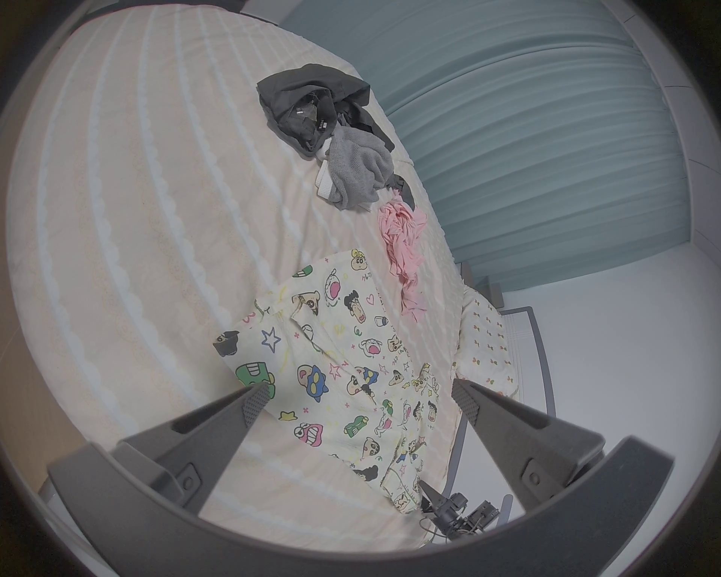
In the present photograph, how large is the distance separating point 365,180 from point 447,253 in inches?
34.88

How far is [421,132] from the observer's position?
1113 millimetres

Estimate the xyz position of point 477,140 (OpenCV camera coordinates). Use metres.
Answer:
(0.792, -0.994, 0.978)

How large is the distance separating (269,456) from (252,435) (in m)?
0.037

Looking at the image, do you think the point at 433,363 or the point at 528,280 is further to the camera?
the point at 528,280

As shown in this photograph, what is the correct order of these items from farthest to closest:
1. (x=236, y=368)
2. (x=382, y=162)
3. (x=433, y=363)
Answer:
(x=433, y=363), (x=382, y=162), (x=236, y=368)

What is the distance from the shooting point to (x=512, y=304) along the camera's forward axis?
1.273 meters

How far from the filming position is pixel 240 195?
228mm

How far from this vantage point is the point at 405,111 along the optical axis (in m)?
1.060

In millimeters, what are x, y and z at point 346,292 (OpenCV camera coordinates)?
(-23, 6, 350)

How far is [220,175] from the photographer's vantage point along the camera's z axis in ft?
0.677

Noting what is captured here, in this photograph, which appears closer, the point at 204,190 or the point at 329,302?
the point at 204,190

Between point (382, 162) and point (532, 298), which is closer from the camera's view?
point (382, 162)

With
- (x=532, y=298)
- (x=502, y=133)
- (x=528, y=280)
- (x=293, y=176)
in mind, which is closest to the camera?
(x=293, y=176)

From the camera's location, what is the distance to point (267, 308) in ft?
0.736

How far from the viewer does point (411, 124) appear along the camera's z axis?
3.621 ft

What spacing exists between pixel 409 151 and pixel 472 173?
0.478 metres

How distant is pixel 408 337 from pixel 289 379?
35.8 cm

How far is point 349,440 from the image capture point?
26.4cm

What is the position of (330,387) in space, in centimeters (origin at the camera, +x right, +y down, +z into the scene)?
(-4.2, 14.2, 26.0)

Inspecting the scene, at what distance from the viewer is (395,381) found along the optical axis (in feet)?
1.286

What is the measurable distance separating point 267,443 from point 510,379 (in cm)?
104.2

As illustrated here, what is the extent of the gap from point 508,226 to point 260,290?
5.369 feet
